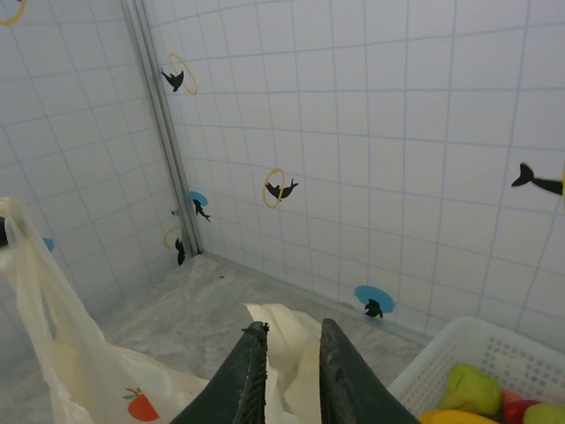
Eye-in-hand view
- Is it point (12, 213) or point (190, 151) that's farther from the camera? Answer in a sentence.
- Between point (12, 213) and point (190, 151), the object deeper in the scene is point (190, 151).
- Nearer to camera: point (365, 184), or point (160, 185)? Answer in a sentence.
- Out of point (365, 184) and point (160, 185), closest to the camera is point (365, 184).
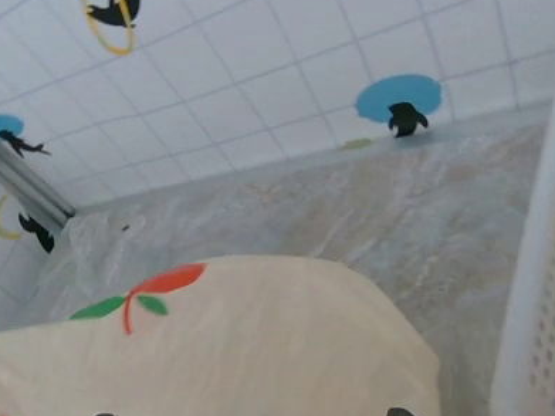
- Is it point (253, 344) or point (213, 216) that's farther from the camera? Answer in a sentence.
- Between point (253, 344) and point (213, 216), the object deeper in the scene is point (213, 216).
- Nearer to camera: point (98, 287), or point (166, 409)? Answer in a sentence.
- Out of point (98, 287) and point (166, 409), closest to the camera is point (166, 409).
